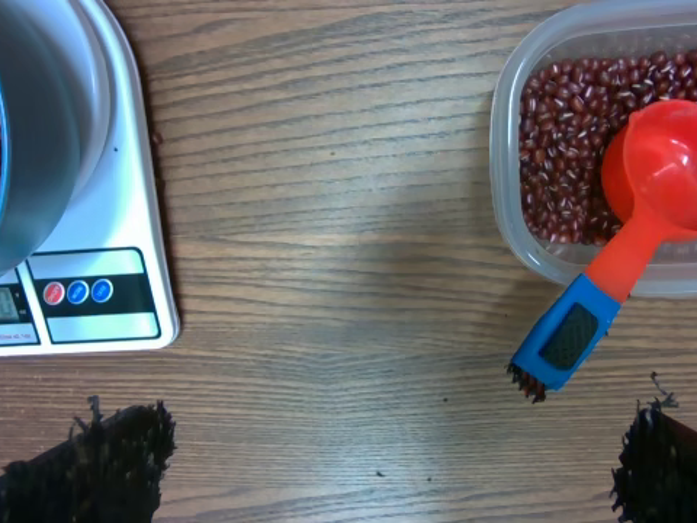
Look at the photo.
Operator: Distance of the blue bowl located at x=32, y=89 from the gripper fingertips, in centimetres? Reply in plain English.
Robot: The distance separating the blue bowl from the fingertips is 19.3cm.
Operator: Is the scale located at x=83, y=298 on the left or right of the gripper as seen in the photo? Reply in plain English.
Robot: To bring the tool in line with the scale, nudge it left.
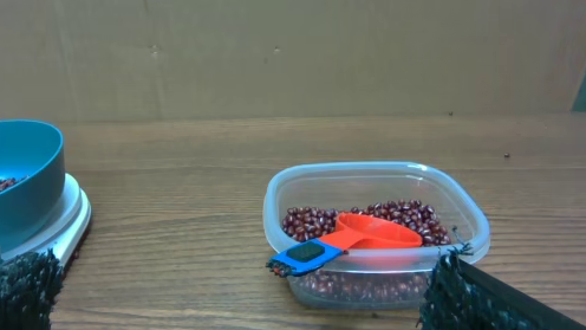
Operator: Distance of the blue bowl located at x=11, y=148 from the gripper fingertips, in centimetres? Reply in plain English.
Robot: The distance separating the blue bowl from the fingertips is 39.1cm.
